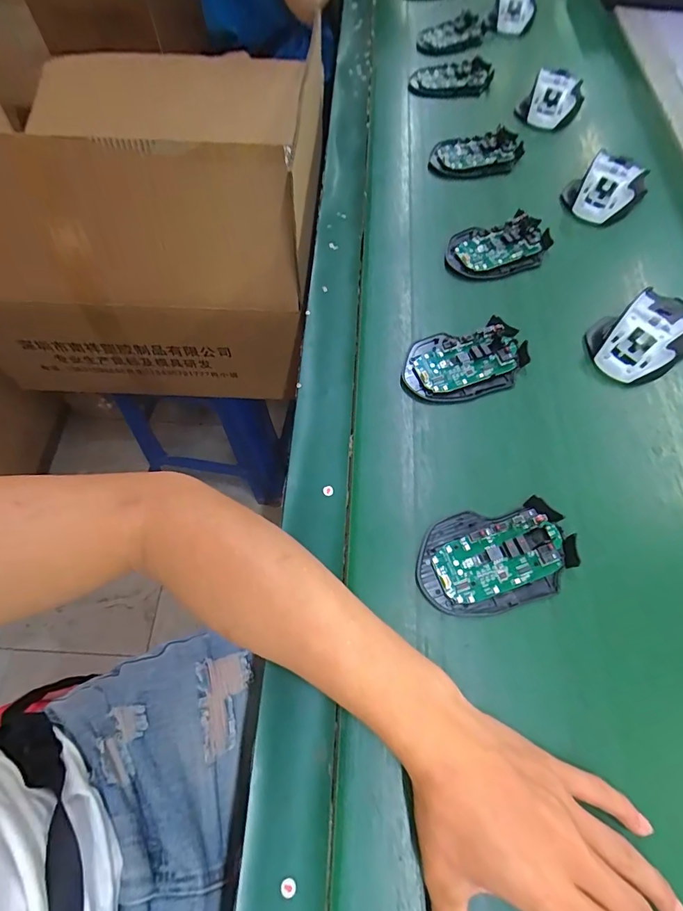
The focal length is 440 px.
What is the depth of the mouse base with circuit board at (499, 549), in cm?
32.5
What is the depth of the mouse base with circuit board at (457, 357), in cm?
40.6
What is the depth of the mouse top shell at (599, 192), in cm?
50.5
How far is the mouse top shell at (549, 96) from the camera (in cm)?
58.8
